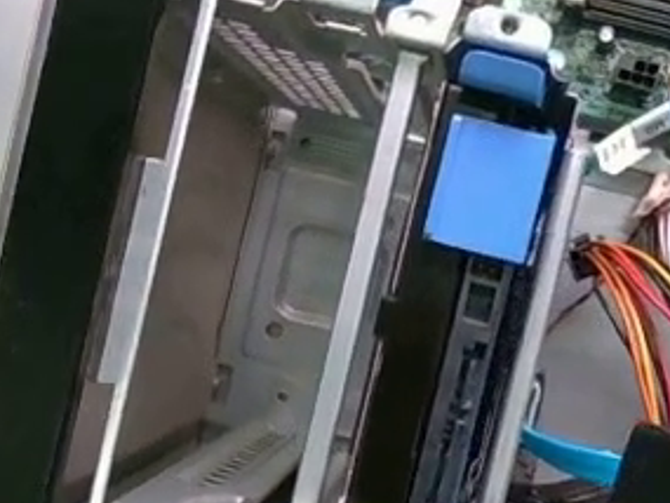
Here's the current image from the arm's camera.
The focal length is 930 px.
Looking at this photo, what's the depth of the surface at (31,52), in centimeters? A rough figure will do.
37 centimeters

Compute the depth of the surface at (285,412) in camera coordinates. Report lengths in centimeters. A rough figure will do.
35 centimeters

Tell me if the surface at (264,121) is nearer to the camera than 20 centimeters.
no

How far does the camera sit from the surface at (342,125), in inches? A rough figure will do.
14 inches

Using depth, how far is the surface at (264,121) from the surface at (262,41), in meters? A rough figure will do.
0.10 meters

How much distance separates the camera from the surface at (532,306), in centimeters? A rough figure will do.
19 centimeters

